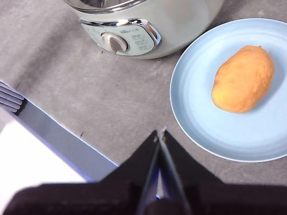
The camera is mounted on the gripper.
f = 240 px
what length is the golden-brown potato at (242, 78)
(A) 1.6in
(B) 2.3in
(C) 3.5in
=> C
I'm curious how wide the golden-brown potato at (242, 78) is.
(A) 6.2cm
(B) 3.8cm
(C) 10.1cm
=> A
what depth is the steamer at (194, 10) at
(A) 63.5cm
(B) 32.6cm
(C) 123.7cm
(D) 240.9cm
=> B
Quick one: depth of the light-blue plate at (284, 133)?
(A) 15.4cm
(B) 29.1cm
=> B
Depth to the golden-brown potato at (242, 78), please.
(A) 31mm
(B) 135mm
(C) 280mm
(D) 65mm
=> C
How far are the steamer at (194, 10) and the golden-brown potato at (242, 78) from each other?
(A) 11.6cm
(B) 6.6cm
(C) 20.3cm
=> A
